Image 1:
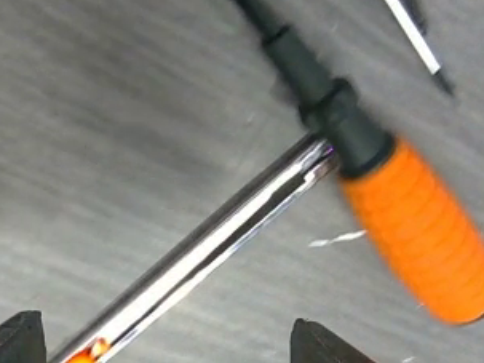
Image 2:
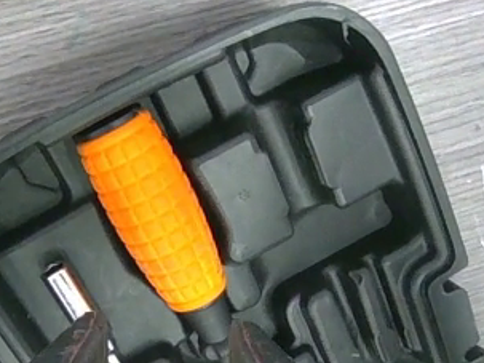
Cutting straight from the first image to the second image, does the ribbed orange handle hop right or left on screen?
left

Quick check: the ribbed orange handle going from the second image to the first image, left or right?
right

